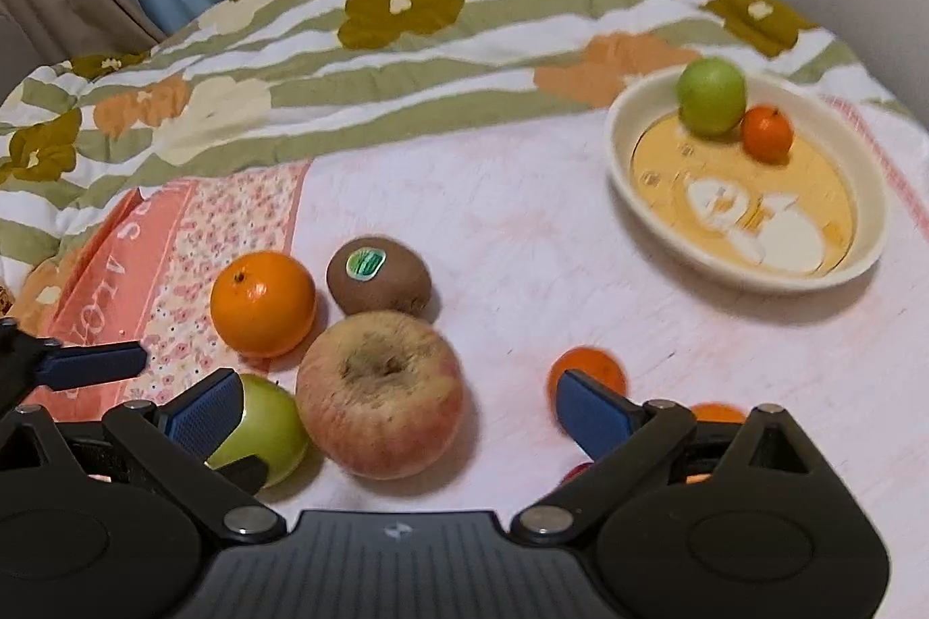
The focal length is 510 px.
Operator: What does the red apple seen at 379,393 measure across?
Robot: That'd be about 7.1 cm.
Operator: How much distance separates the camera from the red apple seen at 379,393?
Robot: I'd estimate 18.4 cm.
